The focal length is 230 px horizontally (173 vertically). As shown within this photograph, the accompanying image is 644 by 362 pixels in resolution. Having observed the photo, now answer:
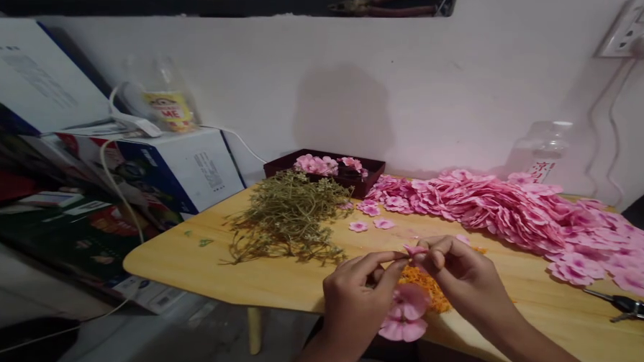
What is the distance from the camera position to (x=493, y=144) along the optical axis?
0.465 metres

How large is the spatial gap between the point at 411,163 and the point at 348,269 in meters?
0.484

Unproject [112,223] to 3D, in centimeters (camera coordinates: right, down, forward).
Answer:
(-65.9, 19.5, 92.3)

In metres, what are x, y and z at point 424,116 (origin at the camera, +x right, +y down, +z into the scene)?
(0.236, -0.199, 0.511)

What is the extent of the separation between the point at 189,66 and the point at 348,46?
0.449 meters

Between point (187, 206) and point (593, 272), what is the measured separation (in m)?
0.989

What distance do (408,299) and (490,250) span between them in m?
0.228

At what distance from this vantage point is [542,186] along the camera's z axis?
35.9 cm

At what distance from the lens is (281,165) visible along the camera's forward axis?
611 millimetres

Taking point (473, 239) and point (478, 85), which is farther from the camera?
point (478, 85)

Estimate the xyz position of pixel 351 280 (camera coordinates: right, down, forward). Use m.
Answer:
(0.025, 0.116, 0.190)

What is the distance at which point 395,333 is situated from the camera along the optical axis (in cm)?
18.4

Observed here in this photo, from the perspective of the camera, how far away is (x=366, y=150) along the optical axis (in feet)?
2.092

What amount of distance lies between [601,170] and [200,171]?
1.043 m

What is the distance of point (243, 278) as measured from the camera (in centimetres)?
34.2

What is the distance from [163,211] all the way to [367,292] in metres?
0.917

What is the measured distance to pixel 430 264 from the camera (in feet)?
0.611

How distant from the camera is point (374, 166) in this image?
24.16 inches

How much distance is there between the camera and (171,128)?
788mm
